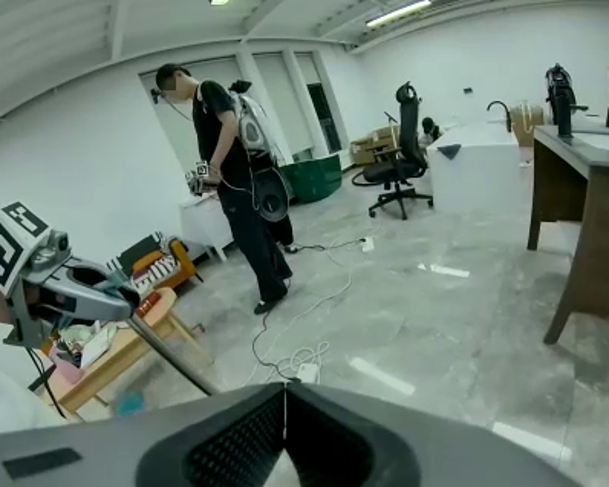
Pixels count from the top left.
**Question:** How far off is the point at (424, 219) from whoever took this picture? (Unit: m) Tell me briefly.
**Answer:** About 1.92 m.

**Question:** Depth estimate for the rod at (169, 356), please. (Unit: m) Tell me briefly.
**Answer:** The depth is 0.25 m.

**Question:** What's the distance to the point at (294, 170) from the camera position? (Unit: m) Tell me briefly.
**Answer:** Approximately 3.33 m.

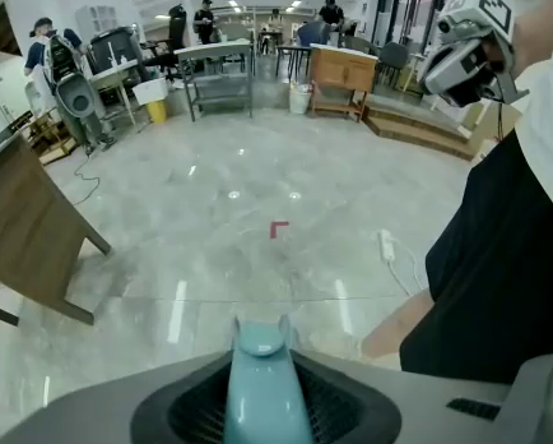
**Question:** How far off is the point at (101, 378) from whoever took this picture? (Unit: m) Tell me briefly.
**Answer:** About 0.42 m.

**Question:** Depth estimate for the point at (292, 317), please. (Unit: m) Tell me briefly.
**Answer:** The depth is 0.69 m.

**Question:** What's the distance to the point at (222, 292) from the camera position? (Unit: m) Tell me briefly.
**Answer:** Approximately 0.74 m.

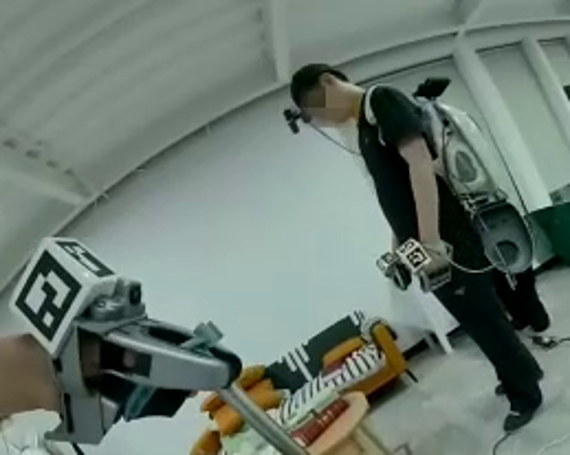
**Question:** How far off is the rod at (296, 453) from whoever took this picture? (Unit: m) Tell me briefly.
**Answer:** About 0.26 m.

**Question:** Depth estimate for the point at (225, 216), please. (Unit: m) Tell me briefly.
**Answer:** The depth is 3.08 m.

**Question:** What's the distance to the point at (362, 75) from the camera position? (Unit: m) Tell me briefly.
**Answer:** Approximately 3.31 m.

